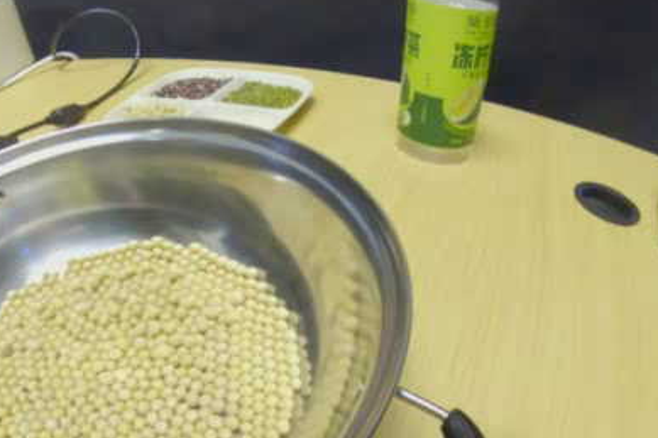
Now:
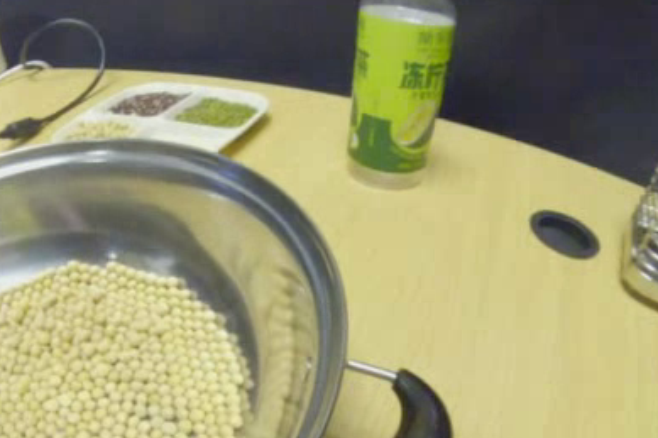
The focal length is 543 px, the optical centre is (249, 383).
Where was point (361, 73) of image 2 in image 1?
[412, 54]
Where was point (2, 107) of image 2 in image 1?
[38, 96]
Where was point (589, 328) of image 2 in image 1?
[635, 291]
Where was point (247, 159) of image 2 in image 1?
[301, 138]
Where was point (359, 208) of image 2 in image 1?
[413, 182]
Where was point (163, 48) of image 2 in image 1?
[194, 36]
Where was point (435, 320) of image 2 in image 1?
[491, 287]
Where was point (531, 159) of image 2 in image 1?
[566, 135]
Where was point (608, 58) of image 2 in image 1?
[627, 38]
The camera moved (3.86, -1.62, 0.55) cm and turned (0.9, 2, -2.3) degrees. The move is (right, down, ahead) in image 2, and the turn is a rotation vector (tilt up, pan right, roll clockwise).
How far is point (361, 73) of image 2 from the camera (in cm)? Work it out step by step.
In image 1: (412, 54)
Lens distortion: too large to triangulate
Depth by eye ≈ 31.1 cm
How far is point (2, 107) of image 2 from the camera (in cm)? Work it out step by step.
In image 1: (38, 96)
Lens distortion: too large to triangulate
Depth by eye ≈ 49.9 cm
